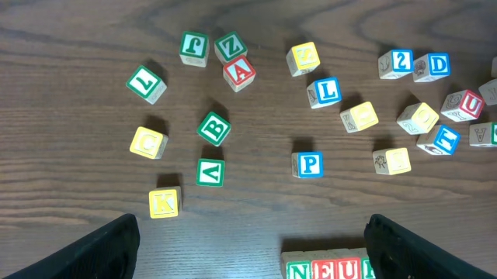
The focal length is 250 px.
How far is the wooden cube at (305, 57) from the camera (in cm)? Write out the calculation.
Physical size ≈ 3.9 cm
Endpoints: (287, 63), (317, 54)
Apparent size = sqrt((317 - 287)^2 + (63 - 54)^2) = 31 px
Distance = focal length * physical size / apparent size = 250 * 3.9 / 31 = 31.5 cm
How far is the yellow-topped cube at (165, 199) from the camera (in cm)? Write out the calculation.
Physical size ≈ 3.3 cm
Endpoints: (165, 187), (165, 217)
Apparent size = 217 - 187 = 30 px
Distance = focal length * physical size / apparent size = 250 * 3.3 / 30 = 27.5 cm
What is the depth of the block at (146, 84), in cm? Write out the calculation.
Physical size ≈ 2.9 cm
Endpoints: (139, 95), (154, 74)
Apparent size = sqrt((154 - 139)^2 + (95 - 74)^2) = 26 px
Distance = focal length * physical size / apparent size = 250 * 2.9 / 26 = 27.9 cm
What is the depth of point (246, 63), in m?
0.30
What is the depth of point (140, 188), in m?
0.31
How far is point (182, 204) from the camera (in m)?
0.31
